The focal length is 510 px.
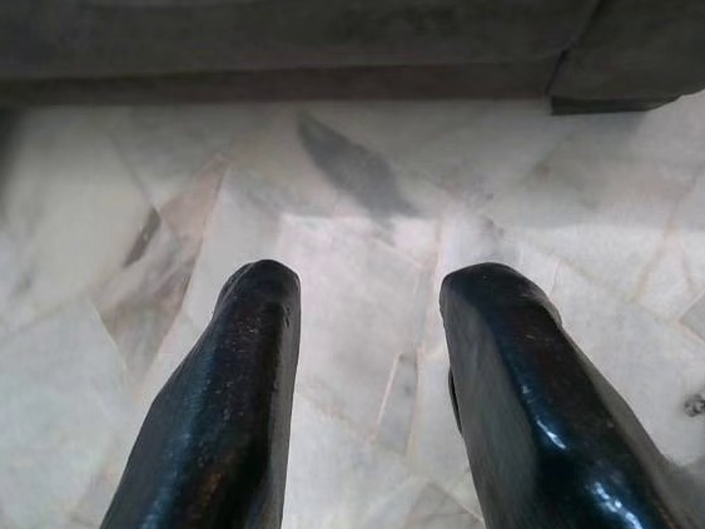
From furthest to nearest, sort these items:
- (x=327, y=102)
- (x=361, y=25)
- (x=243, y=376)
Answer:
(x=327, y=102)
(x=361, y=25)
(x=243, y=376)

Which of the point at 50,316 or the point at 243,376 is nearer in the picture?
the point at 243,376

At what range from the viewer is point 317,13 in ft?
1.246

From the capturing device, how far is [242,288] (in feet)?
0.267

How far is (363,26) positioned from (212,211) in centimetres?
43.3

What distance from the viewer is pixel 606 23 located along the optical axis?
0.410 meters

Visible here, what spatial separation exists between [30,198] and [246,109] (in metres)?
0.391

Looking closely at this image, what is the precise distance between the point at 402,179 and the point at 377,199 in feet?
0.142

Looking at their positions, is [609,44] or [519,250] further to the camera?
[519,250]

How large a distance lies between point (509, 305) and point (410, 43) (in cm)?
38.7

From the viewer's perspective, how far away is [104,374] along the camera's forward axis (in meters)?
0.753

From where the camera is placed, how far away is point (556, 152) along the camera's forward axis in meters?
0.653

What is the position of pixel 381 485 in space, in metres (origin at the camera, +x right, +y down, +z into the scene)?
(0.036, 0.276, 0.640)

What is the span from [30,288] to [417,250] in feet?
2.031

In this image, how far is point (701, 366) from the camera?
1.967ft

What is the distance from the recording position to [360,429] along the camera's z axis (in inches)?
25.73

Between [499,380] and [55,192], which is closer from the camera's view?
[499,380]

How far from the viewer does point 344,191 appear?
705mm

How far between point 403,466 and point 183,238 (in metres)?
0.446

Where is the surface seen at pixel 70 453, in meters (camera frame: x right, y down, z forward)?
(-0.423, 0.283, 0.753)

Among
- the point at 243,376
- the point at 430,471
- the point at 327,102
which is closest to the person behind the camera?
the point at 243,376

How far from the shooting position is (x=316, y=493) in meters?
0.654

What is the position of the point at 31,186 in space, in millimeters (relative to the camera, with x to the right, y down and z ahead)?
(-529, -129, 816)
